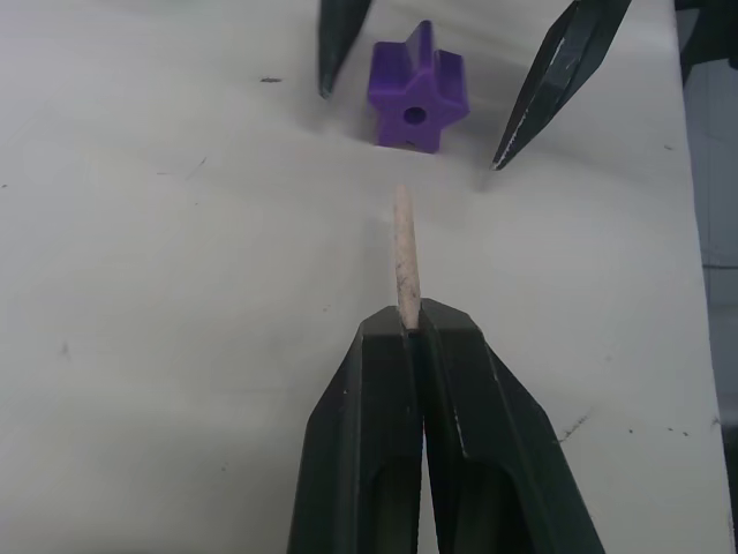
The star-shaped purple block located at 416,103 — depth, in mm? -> approximately 143 millimetres
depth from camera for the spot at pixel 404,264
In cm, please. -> approximately 11.6 centimetres
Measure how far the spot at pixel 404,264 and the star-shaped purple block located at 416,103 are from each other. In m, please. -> approximately 0.058 metres
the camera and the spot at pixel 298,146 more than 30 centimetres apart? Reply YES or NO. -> NO
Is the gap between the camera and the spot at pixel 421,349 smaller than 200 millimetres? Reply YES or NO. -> YES
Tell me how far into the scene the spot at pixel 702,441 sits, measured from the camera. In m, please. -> approximately 0.118 metres
